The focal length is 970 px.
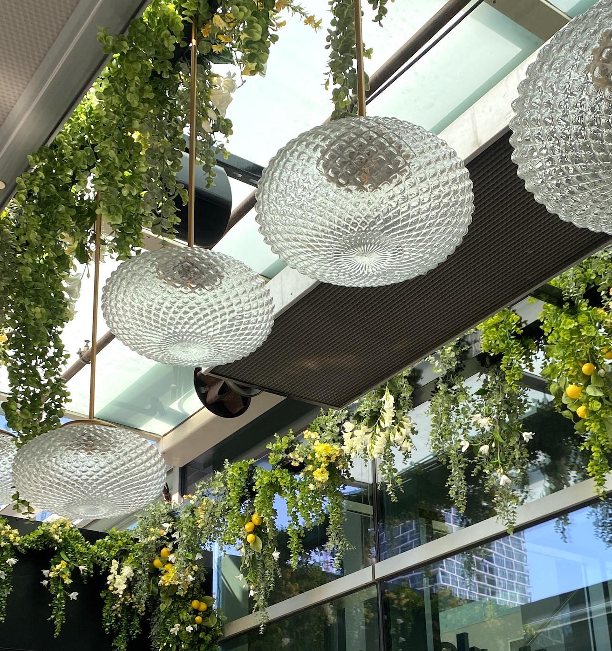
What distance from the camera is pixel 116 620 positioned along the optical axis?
6.96m

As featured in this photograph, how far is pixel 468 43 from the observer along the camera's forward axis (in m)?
3.70

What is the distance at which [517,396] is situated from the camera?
4568 millimetres

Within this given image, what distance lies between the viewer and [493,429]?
181 inches

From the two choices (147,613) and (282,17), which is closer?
(282,17)

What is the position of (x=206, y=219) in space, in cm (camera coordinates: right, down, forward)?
(-39, -42, 386)

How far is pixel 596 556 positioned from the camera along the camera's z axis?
13.8 ft

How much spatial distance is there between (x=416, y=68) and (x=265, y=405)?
3.50 m

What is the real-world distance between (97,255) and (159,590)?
14.4 feet

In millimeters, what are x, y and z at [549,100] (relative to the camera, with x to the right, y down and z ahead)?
(369, -340, 1475)

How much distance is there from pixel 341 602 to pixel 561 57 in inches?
188

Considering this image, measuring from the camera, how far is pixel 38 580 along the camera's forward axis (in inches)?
273

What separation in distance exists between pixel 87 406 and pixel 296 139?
210 inches

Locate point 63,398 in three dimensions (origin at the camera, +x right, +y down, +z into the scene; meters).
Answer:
(-0.88, 0.27, 3.52)

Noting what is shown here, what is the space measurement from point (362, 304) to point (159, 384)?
336 centimetres

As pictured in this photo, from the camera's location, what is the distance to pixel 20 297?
131 inches

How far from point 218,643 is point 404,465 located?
245 centimetres

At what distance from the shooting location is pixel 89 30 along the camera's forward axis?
2403 mm

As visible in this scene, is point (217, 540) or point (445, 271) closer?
point (445, 271)

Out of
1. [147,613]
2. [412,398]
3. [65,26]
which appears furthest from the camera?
[147,613]

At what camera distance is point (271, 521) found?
606 centimetres

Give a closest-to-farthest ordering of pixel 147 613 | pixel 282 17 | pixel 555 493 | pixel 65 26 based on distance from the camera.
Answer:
pixel 65 26 → pixel 282 17 → pixel 555 493 → pixel 147 613
